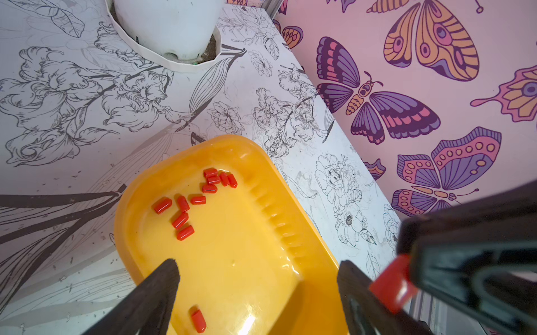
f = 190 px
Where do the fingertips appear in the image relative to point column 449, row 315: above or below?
above
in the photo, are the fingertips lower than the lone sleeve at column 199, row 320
no
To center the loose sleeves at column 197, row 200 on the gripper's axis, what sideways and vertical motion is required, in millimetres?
left 74, then down 50
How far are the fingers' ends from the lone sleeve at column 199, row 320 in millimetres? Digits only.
145
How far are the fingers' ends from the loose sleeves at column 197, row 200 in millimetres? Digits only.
151
